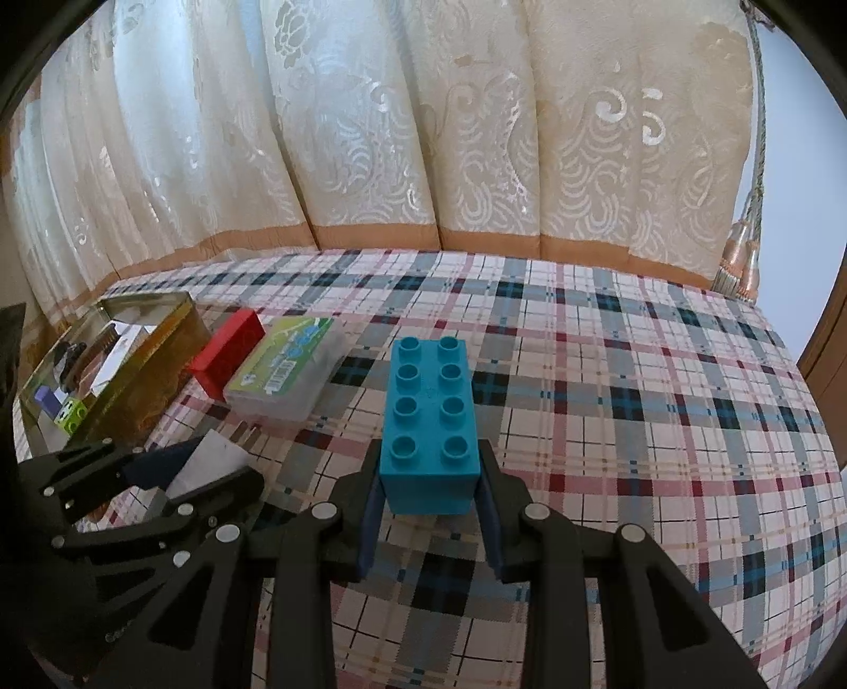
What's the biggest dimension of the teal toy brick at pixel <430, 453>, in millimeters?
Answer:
69 mm or so.
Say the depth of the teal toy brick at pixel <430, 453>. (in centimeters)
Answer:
Close to 9.9 cm.
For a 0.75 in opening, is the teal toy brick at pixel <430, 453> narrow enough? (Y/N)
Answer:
N
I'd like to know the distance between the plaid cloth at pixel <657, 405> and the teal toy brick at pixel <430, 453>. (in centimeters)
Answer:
approx 15.0 cm
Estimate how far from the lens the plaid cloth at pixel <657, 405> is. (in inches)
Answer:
That's 6.3 in.
